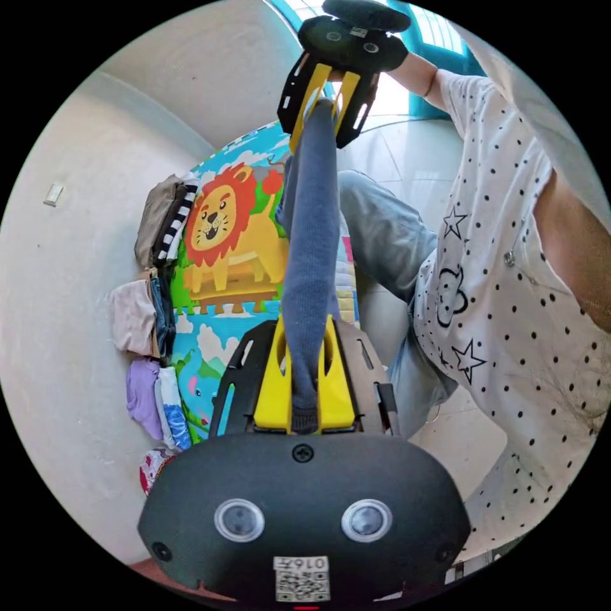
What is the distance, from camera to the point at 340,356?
8.8cm

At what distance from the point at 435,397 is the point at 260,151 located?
0.929 meters

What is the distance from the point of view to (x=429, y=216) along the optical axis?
888mm

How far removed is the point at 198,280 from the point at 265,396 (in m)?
0.611

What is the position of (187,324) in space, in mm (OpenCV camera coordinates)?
(-440, 52, 564)

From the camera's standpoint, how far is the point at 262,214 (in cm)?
44.8

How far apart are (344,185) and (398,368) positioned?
50.9 centimetres

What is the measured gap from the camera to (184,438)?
20.89 inches

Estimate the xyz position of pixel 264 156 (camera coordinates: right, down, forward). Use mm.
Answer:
(-146, -508, 454)

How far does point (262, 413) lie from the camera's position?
0.062 m

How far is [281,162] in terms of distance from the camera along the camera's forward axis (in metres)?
0.430

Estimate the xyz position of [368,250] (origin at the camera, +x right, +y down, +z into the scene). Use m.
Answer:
(0.175, -0.176, 0.492)

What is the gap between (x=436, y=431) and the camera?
0.755m

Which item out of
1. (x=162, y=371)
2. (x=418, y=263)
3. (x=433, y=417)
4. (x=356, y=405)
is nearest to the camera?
(x=356, y=405)

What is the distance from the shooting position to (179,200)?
1.744 feet

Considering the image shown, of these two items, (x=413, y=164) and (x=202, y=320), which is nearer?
(x=202, y=320)

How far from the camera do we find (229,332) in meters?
0.486

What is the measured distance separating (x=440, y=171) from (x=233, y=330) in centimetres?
158.7

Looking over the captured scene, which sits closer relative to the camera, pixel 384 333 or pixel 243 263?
pixel 243 263

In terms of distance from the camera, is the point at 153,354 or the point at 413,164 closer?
the point at 153,354

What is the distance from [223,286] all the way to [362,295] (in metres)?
0.732

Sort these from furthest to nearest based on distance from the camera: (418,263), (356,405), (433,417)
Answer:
(433,417)
(418,263)
(356,405)

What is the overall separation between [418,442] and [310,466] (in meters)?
1.242
